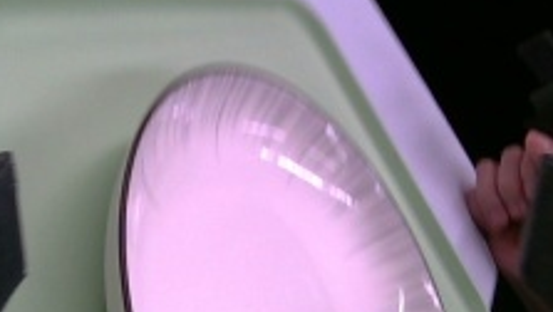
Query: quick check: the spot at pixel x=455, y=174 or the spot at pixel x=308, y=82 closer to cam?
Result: the spot at pixel x=308, y=82
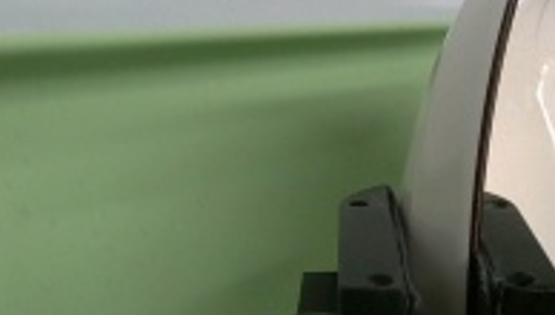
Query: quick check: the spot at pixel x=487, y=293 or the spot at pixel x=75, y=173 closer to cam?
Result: the spot at pixel x=487, y=293
